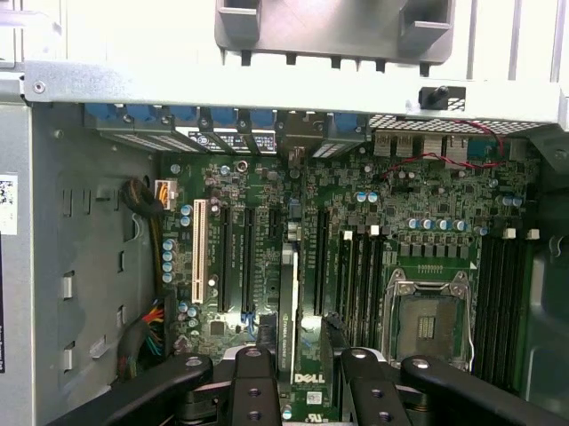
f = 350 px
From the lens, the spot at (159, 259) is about 297 mm away.
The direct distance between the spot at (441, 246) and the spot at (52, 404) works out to 284 mm.
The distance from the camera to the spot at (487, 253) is 300 mm.
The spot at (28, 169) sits 149 mm from the camera.
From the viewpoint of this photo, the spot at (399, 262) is 301 mm away.
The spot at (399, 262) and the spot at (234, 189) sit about 155 mm from each other.
